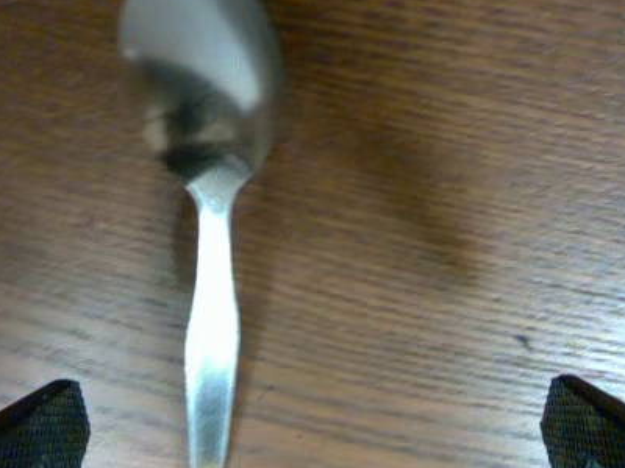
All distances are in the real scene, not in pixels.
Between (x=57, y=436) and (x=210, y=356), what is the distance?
1.27 inches

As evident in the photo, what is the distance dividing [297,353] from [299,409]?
0.017m

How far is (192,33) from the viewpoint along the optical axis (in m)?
0.089

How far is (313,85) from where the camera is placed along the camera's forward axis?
0.313 feet

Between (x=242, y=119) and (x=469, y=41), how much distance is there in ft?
0.144

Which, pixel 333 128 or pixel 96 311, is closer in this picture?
pixel 333 128

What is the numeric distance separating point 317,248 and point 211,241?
0.074 feet

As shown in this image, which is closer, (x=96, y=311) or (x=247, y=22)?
(x=247, y=22)

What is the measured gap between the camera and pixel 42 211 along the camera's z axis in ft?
0.359

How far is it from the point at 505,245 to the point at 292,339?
52 mm

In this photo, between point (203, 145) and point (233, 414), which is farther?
point (233, 414)

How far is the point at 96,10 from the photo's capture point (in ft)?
0.304

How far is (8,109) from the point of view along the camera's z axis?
101mm

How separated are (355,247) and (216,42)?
0.049 m

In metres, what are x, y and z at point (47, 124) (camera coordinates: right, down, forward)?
(-0.053, -0.022, 0.102)

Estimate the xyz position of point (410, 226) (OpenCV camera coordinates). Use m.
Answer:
(0.020, -0.001, 0.105)

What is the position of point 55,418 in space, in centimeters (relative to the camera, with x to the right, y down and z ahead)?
(-4.3, 3.1, 8.6)

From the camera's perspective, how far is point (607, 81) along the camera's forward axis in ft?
0.301

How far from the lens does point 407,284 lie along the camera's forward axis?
0.111 metres

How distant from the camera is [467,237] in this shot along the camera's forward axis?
0.106 m

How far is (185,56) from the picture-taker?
0.091m
